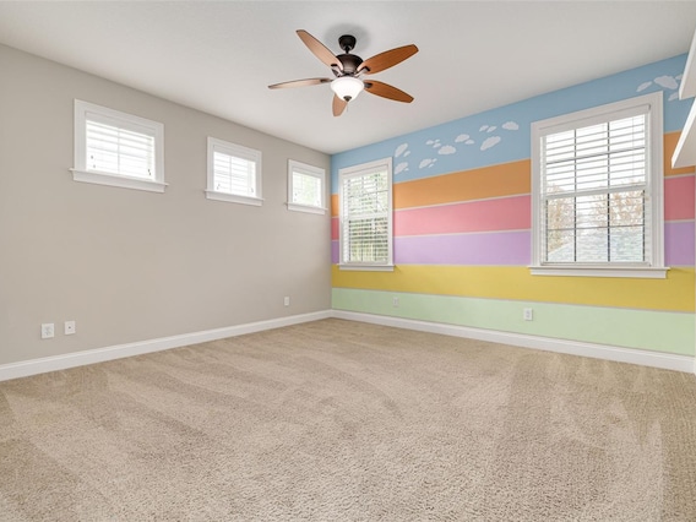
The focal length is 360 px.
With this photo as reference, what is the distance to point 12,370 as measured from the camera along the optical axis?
10.0 feet

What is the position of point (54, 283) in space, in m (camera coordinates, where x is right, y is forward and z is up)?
(-2.61, 3.28, -0.20)

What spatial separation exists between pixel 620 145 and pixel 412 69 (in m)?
2.10

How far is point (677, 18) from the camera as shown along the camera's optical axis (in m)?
2.51

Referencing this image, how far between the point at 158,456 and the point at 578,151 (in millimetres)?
4247

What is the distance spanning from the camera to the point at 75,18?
271 centimetres

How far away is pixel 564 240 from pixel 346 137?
10.3ft

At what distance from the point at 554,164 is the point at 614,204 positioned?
0.70 metres

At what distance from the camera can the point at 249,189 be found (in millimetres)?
4845

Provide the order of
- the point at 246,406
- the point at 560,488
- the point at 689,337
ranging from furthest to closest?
1. the point at 689,337
2. the point at 246,406
3. the point at 560,488

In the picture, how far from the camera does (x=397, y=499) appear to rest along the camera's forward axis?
1493 millimetres

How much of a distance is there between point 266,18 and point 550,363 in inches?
148

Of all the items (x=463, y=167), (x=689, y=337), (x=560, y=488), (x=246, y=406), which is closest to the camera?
(x=560, y=488)

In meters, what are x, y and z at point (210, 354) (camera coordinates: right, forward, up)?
(-1.41, 3.74, -0.97)

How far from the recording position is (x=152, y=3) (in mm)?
2524

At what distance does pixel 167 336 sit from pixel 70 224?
1.44m

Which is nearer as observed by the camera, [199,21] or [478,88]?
[199,21]

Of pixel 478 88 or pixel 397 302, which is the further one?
pixel 397 302

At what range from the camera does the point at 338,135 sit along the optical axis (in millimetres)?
5024

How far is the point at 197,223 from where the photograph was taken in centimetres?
429

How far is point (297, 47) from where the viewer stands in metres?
2.97

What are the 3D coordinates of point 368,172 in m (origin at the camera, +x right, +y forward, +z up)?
(0.32, 5.45, 1.36)
